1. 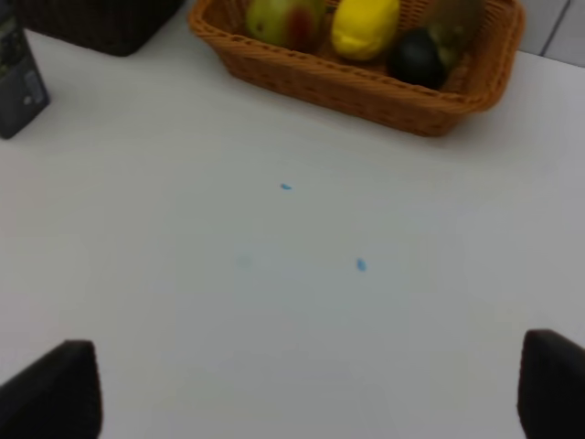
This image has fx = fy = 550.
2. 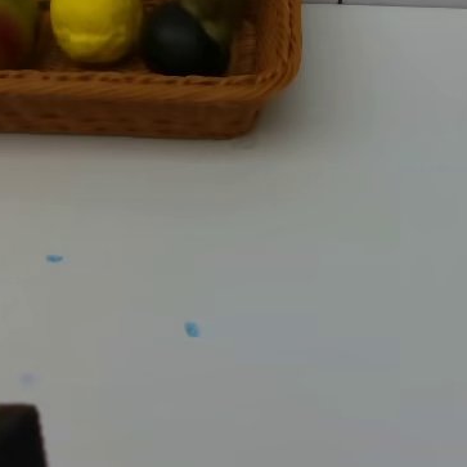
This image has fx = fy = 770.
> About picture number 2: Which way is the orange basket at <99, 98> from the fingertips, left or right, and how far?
Left 14.0 cm
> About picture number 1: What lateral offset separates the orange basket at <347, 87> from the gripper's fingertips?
Right 4.6 cm
